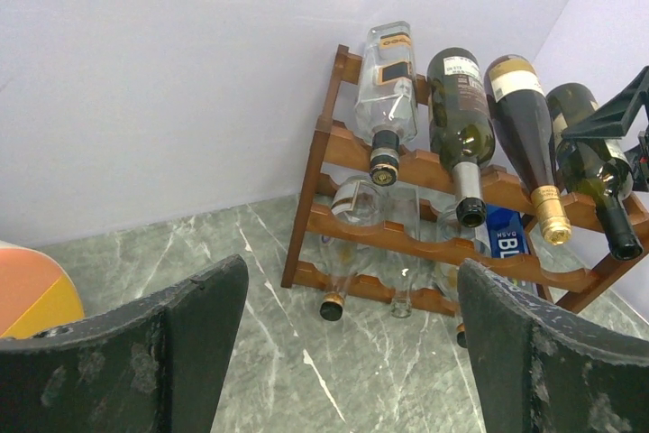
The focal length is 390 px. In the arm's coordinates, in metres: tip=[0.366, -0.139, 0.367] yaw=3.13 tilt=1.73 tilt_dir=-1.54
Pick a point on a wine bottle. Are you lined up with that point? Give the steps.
Wine bottle: pixel (594, 166)
Going straight down, the gripper lands: below the image
Error right in the image ≈ 0.305 m
Error up in the image ≈ 0.288 m
Image right, in the arm's axes = (cos(yaw), sin(yaw)) = (cos(3.13), sin(3.13)) = (-1.000, 0.012)
Image up, in the arm's axes = (-sin(yaw), cos(yaw)) = (-0.012, -1.000)
Move = error right × image right + error up × image up = 0.305 × (-1.000, 0.012) + 0.288 × (-0.012, -1.000) = (-0.308, -0.284) m
New position = tip + move = (0.366, -0.139) + (-0.308, -0.284) = (0.058, -0.423) m
Length of the move = √((-0.308)² + (-0.284)²) = 0.419 m
Lined up (within 0.02 m)? 0.419 ≥ 0.02, so no
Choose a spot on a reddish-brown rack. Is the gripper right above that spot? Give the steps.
Reddish-brown rack: pixel (337, 148)
Going straight down, the gripper lands: below the image
Error right in the image ≈ 0.002 m
Error up in the image ≈ 0.247 m
Image right, in the arm's axes = (cos(yaw), sin(yaw)) = (cos(3.13), sin(3.13)) = (-1.000, 0.012)
Image up, in the arm's axes = (-sin(yaw), cos(yaw)) = (-0.012, -1.000)
Move = error right × image right + error up × image up = 0.002 × (-1.000, 0.012) + 0.247 × (-0.012, -1.000) = (-0.005, -0.247) m
New position = tip + move = (0.366, -0.139) + (-0.005, -0.247) = (0.361, -0.386) m
Length of the move = √((-0.005)² + (-0.247)²) = 0.247 m
Lined up (within 0.02 m)? 0.247 ≥ 0.02, so no
